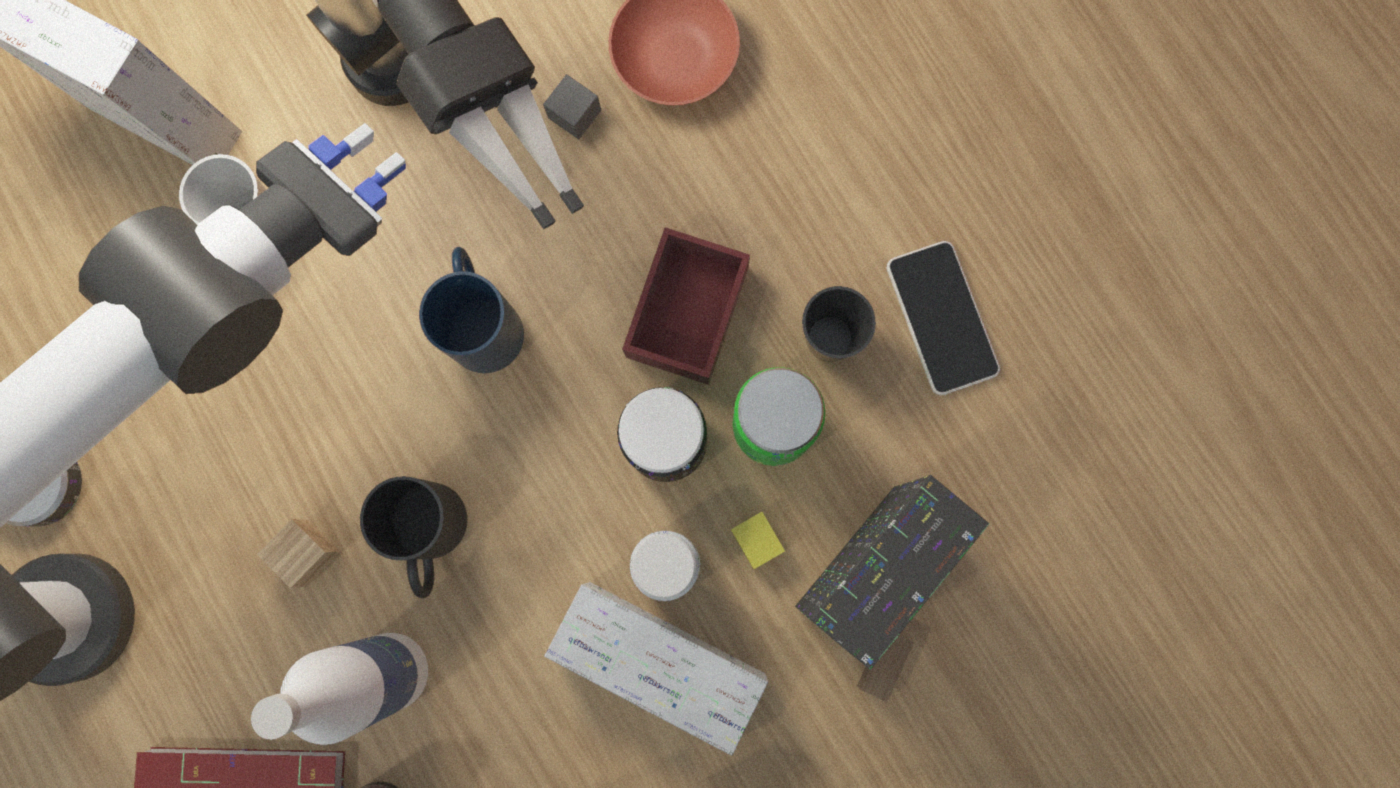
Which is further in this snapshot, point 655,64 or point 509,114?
point 655,64

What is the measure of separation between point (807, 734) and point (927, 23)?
742mm

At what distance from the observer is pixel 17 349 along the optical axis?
116.9cm

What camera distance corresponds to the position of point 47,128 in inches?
47.25

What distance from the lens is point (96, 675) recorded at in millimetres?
1120

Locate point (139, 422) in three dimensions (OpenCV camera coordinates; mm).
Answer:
(-570, 29, 1157)

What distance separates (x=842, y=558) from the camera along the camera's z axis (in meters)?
1.062

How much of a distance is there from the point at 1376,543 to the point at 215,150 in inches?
48.52

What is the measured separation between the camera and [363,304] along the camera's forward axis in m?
1.171

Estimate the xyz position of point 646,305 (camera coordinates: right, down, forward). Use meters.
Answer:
(-0.053, -0.088, 1.134)

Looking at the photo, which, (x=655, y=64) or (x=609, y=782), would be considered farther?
(x=655, y=64)

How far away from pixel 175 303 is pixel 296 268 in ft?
1.249

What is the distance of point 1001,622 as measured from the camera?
1120 mm

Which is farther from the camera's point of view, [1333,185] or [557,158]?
[1333,185]

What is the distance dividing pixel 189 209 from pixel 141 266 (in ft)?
1.023

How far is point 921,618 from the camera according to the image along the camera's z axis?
1.121 meters

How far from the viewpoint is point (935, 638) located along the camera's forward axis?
1.119 meters
